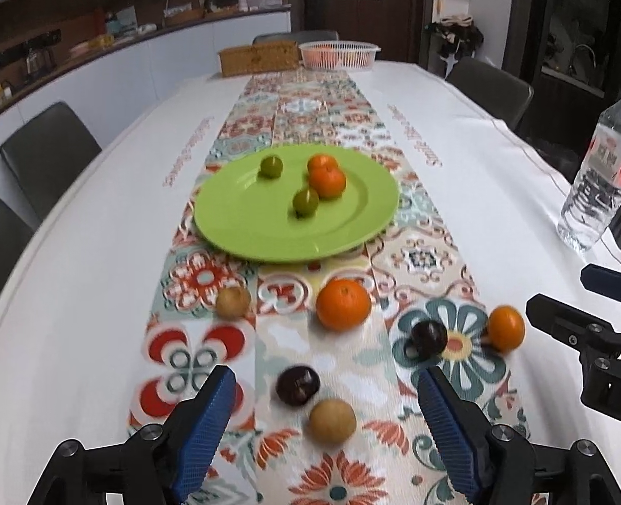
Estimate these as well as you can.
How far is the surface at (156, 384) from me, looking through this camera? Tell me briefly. It's about 201 millimeters away.
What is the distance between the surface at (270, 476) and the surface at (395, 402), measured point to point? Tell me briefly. Close to 95 millimeters.
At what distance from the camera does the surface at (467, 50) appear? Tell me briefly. I'd say 1582 millimeters.
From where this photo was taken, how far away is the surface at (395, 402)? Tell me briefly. 186 millimeters.
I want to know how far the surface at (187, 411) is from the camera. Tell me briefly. Its depth is about 81 millimeters.
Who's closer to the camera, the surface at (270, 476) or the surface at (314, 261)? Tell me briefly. Pretty sure it's the surface at (270, 476).
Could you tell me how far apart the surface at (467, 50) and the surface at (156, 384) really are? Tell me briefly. That's roughly 2311 millimeters.
